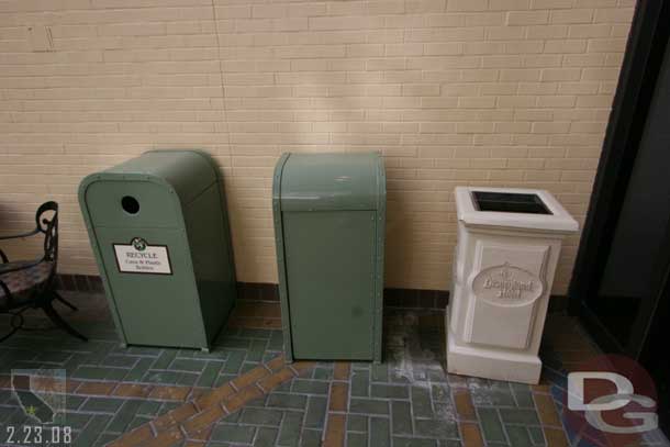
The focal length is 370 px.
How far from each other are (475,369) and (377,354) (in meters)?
0.66

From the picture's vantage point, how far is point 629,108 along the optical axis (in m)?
2.52

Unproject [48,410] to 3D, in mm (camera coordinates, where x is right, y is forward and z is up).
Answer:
(-1795, 2348, -1171)

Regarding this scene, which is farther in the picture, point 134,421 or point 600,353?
point 600,353

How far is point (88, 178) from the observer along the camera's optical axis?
236cm

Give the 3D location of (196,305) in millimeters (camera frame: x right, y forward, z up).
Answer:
(-986, 2656, -585)

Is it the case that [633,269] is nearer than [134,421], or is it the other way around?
[134,421]

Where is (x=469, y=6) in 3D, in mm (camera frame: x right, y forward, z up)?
(899, 2500, 1453)

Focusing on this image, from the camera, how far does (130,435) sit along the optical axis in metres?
2.17

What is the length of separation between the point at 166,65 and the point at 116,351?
2213 millimetres

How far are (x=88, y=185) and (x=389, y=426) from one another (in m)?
2.38

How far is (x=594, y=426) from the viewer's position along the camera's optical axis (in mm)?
2174

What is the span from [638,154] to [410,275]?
185 centimetres

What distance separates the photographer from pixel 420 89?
2.71m

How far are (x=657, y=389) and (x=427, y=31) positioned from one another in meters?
2.66

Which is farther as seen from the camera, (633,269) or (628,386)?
(633,269)

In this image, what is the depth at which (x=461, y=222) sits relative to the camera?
2322mm

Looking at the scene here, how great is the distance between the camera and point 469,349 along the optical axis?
2525 mm

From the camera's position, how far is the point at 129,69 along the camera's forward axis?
9.44 ft

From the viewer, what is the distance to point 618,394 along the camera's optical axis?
2.35 metres

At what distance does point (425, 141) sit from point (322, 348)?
1714mm
